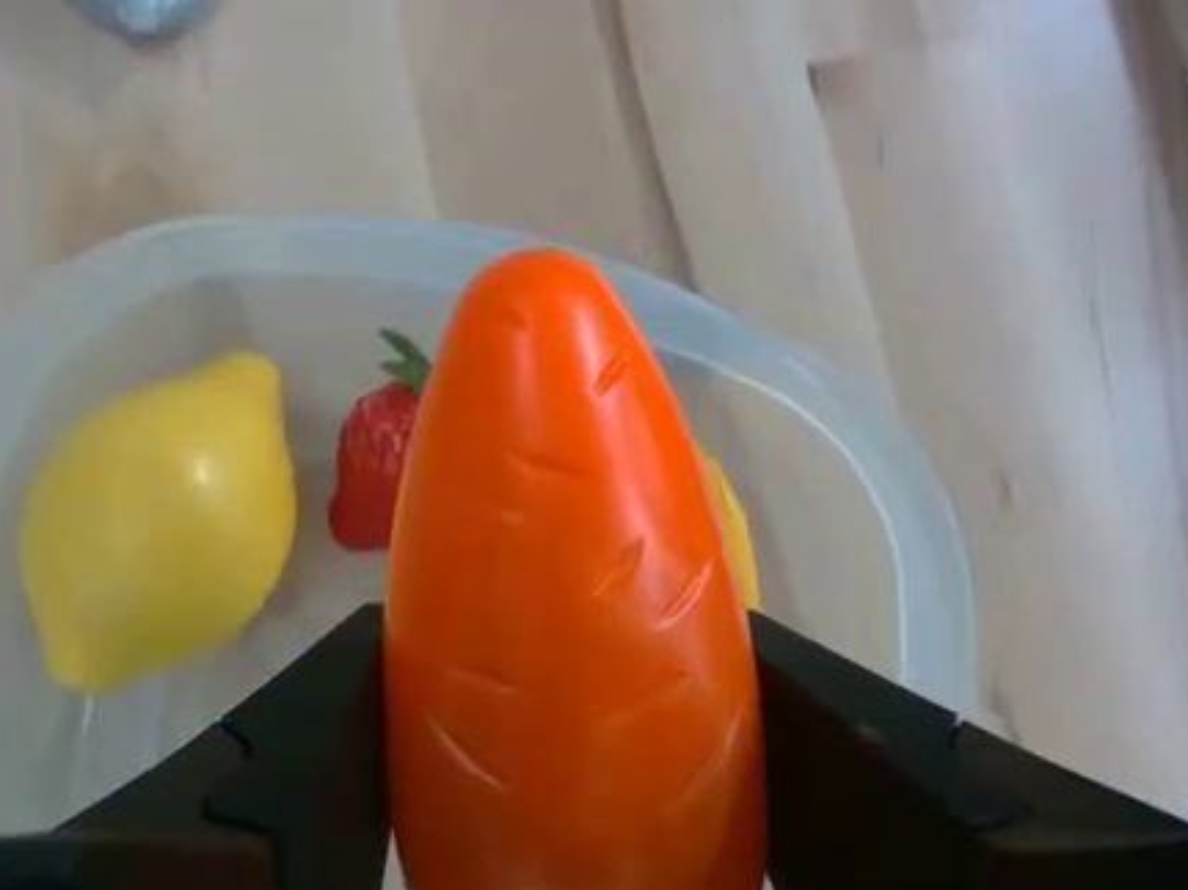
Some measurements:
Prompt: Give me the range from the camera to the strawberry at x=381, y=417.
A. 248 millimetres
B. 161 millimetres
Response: B

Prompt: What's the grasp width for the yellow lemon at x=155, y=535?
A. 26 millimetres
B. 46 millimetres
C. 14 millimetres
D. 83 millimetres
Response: B

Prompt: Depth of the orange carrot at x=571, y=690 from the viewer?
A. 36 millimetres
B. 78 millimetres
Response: B

